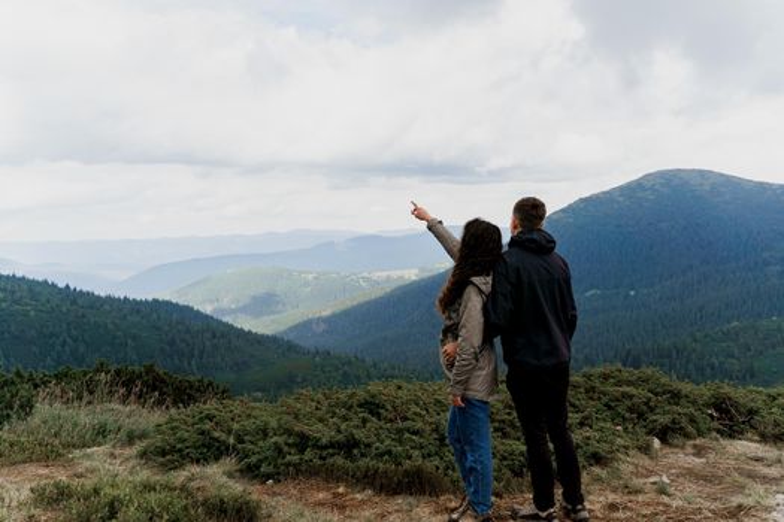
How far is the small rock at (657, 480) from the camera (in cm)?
832.0
